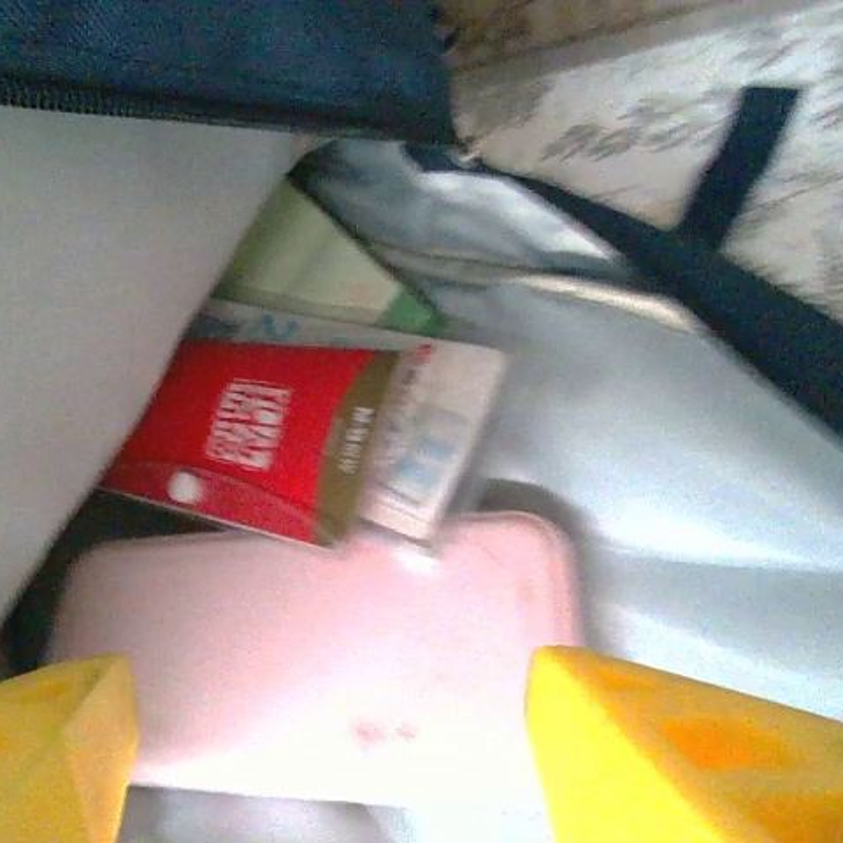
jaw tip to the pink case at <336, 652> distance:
0.151 m
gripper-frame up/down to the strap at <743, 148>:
up 0.054 m
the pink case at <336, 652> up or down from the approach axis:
down
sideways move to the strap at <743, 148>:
right 0.191 m
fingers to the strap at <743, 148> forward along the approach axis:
0.258 m
